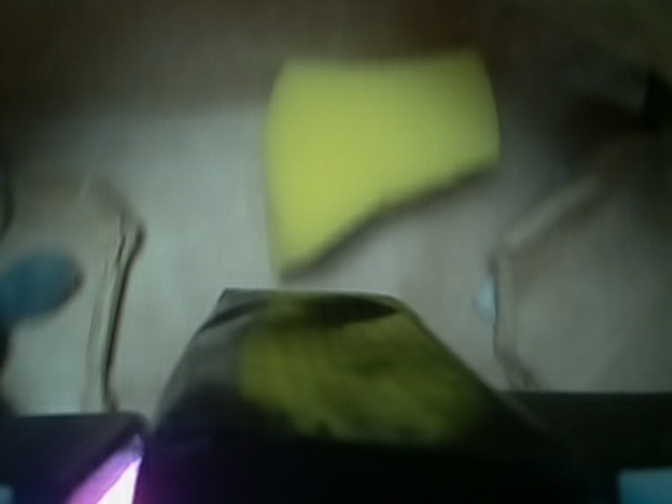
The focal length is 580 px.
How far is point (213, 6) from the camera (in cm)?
14.0
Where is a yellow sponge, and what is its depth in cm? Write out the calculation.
Pixel: (379, 143)
Edges: (266, 169), (498, 154)
Apparent size = √((498 − 266)² + (169 − 154)²) = 232 px
True size ≈ 5.1 cm
Depth = focal length × true size / apparent size = 580 × 5.1 / 232 = 12.8 cm
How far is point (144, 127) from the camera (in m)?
0.151
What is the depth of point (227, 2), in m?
0.140
